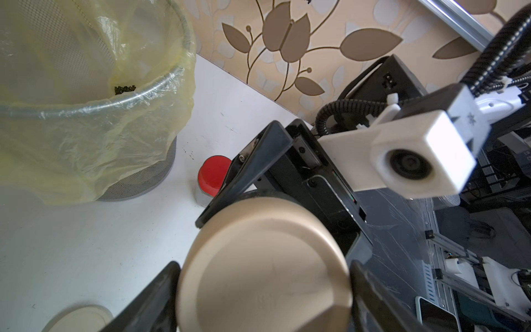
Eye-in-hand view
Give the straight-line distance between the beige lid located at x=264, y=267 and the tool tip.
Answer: 1.6 cm
